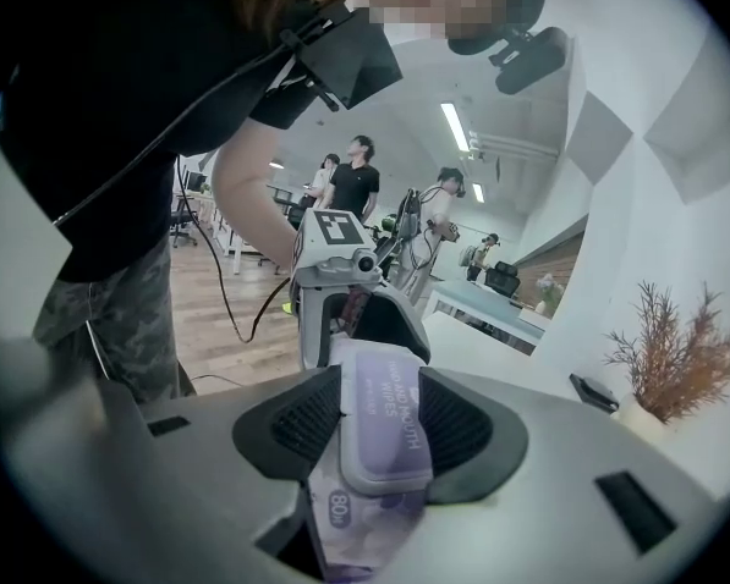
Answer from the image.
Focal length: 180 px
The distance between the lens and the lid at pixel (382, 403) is 93mm.
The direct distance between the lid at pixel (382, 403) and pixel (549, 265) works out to 2229mm.
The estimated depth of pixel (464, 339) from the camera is 365mm.
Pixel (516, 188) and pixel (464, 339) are 4484mm apart.
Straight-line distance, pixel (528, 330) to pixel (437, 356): 797mm.
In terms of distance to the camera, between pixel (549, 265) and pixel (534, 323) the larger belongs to pixel (549, 265).
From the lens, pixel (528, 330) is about 703mm away.
